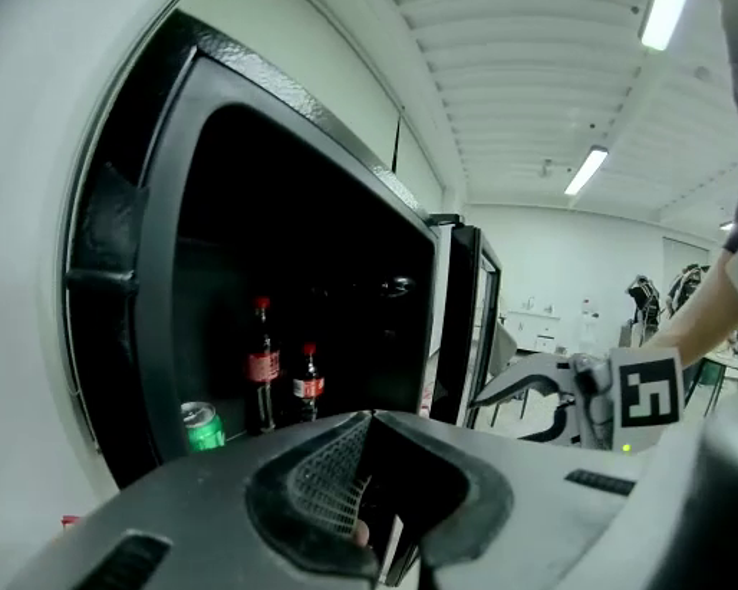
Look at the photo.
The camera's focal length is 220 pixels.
Relative to the camera, the can seen at (203, 429) sits at a depth of 0.18 m.
In this photo, of the spot at (417, 211) and the spot at (549, 193), the more distant one is the spot at (549, 193).
By my estimate, the spot at (519, 424) is 1.35 m from the camera.
